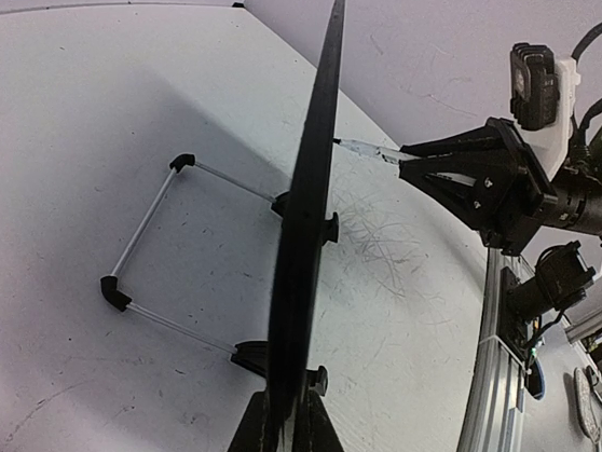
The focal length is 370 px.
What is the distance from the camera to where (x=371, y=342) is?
33.0 centimetres

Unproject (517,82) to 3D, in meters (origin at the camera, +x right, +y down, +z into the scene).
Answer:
(0.141, -0.092, 0.198)

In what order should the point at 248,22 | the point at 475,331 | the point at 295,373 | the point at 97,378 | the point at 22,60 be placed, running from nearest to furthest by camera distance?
the point at 295,373 → the point at 97,378 → the point at 22,60 → the point at 475,331 → the point at 248,22

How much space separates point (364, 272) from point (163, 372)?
23.6 centimetres

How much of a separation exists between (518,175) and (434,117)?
470 millimetres

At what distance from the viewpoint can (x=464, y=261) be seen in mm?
548

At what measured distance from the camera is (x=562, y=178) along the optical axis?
0.227 meters

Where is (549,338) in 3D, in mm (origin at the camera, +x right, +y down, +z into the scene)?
(503, 228, 603)

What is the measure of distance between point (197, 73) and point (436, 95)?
0.435 metres

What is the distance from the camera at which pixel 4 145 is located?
0.718 ft

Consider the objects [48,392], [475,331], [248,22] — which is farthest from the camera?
[248,22]

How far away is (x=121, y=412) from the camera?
0.179m

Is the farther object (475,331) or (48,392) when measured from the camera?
(475,331)

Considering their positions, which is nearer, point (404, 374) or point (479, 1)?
point (404, 374)

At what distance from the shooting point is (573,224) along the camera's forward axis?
0.241 m

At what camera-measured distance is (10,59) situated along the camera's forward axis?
10.28 inches

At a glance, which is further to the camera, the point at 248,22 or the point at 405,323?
the point at 248,22

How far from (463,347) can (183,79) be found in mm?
474

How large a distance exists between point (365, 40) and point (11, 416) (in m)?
0.737

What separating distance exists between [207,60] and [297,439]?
486mm

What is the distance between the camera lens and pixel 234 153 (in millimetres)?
373

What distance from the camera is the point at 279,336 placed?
6.4cm

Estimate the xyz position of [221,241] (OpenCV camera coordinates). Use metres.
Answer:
(-0.065, 0.013, 0.299)
